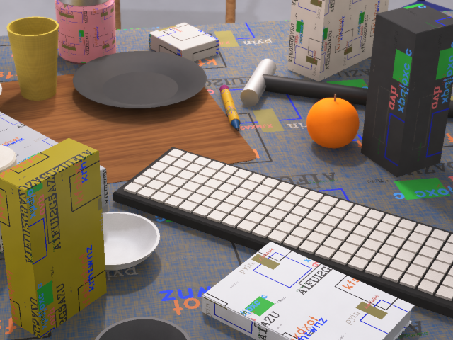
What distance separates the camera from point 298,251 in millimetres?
993

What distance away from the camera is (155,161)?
1148mm

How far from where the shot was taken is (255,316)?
0.888m

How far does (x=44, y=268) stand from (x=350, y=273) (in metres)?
0.315

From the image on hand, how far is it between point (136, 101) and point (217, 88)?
5.04 inches

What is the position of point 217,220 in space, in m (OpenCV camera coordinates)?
(-0.010, 0.056, 1.036)

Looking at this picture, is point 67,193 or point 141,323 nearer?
point 141,323

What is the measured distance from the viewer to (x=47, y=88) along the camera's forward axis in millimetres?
1311

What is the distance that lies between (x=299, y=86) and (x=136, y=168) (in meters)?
0.300

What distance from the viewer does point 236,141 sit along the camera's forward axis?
1227mm

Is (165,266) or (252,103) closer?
(165,266)

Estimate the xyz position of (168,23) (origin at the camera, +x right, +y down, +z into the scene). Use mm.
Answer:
(-213, -534, 3390)

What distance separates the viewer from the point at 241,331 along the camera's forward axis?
35.44 inches

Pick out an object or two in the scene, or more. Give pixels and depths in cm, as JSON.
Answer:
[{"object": "keyboard", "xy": [299, 224], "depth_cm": 103.1}]

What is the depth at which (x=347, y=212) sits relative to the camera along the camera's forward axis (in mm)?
1060

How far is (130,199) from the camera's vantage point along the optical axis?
42.39 inches

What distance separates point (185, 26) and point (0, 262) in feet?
2.066

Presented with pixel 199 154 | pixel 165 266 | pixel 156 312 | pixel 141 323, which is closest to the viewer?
pixel 141 323
